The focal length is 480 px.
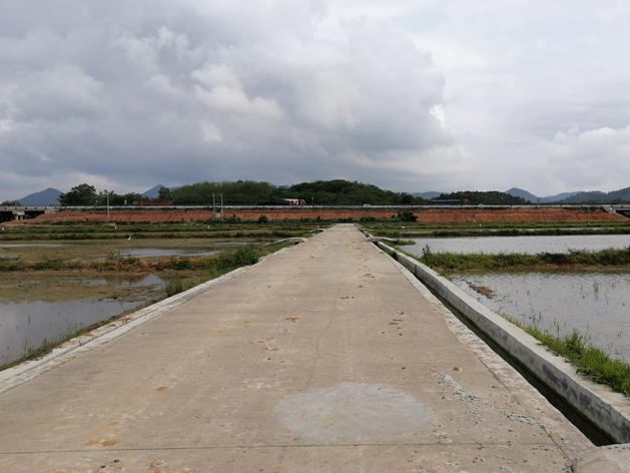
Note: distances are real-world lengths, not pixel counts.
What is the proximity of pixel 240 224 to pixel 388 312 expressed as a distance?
6054cm

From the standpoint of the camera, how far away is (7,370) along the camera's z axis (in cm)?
523

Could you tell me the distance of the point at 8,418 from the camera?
396 centimetres

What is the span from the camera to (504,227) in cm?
4951

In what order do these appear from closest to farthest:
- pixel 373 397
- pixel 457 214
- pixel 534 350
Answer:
pixel 373 397 → pixel 534 350 → pixel 457 214

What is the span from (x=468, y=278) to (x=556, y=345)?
11.0 metres

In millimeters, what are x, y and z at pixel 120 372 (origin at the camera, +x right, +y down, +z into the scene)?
(-1994, 1404, 5085)

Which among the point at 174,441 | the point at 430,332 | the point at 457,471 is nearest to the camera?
the point at 457,471

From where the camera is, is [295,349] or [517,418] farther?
[295,349]

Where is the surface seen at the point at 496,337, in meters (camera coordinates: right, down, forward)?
(2.61, 1.45, 6.78)

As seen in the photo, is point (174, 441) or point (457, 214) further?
point (457, 214)

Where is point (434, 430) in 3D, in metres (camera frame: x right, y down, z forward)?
(0.87, 1.41, 3.43)

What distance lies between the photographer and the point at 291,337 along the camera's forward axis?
250 inches

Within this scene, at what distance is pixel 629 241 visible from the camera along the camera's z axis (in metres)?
32.5

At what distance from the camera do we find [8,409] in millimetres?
4163

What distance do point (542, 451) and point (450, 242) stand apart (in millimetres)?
31404

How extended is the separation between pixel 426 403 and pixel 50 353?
4.43 meters

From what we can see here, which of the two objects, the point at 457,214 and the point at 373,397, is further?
the point at 457,214

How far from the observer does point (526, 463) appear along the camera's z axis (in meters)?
2.95

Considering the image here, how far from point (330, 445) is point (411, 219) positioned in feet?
230

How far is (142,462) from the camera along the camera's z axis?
310 cm

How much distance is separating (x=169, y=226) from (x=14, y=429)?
2395 inches

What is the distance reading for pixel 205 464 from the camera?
304 cm
